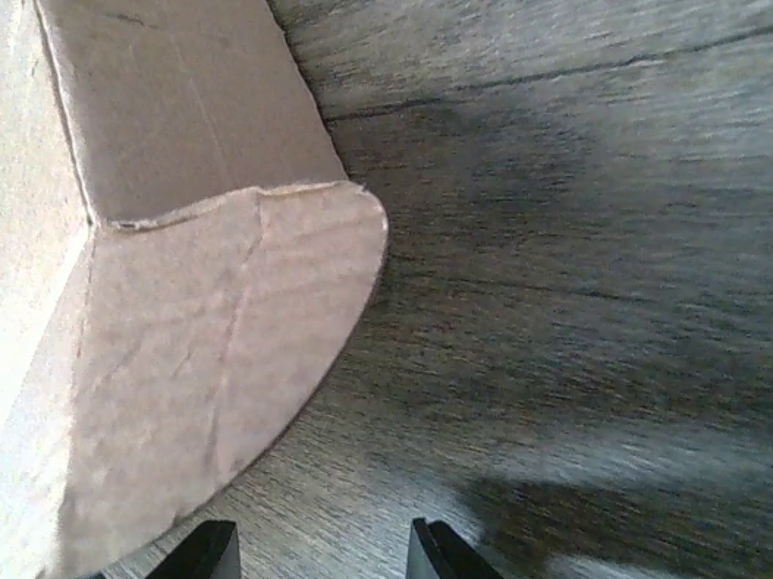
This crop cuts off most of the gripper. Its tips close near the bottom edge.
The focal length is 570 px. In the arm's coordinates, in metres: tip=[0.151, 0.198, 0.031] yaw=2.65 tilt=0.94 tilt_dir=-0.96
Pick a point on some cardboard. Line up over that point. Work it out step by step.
Cardboard: pixel (165, 248)
Spot straight below the gripper: (413, 523)
Gap right in the picture: about 0.002 m
Gap up in the picture: about 0.049 m
Picture right, in the arm's axes = (cos(yaw), sin(yaw)) = (cos(2.65), sin(2.65)) = (-0.882, 0.472)
Picture up, in the arm's axes = (-sin(yaw), cos(yaw)) = (-0.472, -0.882)
Move = gap right * picture right + gap up * picture up = 0.002 * (-0.882, 0.472) + 0.049 * (-0.472, -0.882) = (-0.025, -0.042) m
New position = tip + move = (0.151, 0.198) + (-0.025, -0.042) = (0.126, 0.156) m
Length of the move = sqrt((-0.025)^2 + (-0.042)^2) = 0.049 m
Lined up before moving (within 0.02 m)? 0.049 >= 0.02, so no
